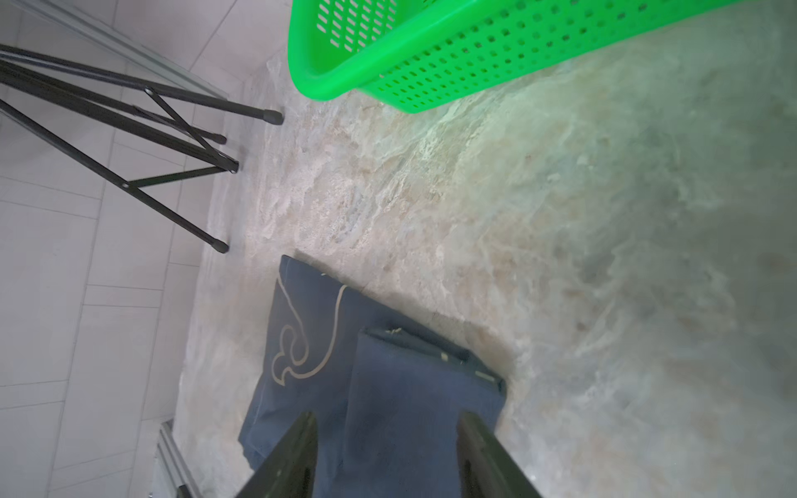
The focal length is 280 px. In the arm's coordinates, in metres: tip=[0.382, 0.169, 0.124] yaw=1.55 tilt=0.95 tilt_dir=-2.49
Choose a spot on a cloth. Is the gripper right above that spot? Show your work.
Cloth: at (322, 313)
Going straight down, the gripper lands at: (508, 376)
Gap right in the image ≈ -0.194 m
Gap up in the image ≈ 0.040 m
Image right, in the arm's axes = (cos(yaw), sin(yaw)) = (cos(1.55), sin(1.55)) = (0.021, 1.000)
Image up, in the arm's axes = (-sin(yaw), cos(yaw)) = (-1.000, 0.021)
Move = gap right * image right + gap up * image up = -0.194 * (0.021, 1.000) + 0.040 * (-1.000, 0.021) = (-0.044, -0.193) m
New position = tip + move = (0.382, 0.169) + (-0.044, -0.193) = (0.338, -0.024) m
Length of the move = sqrt((-0.044)^2 + (-0.193)^2) = 0.198 m
Lined up (within 0.02 m)? 0.198 >= 0.02, so no
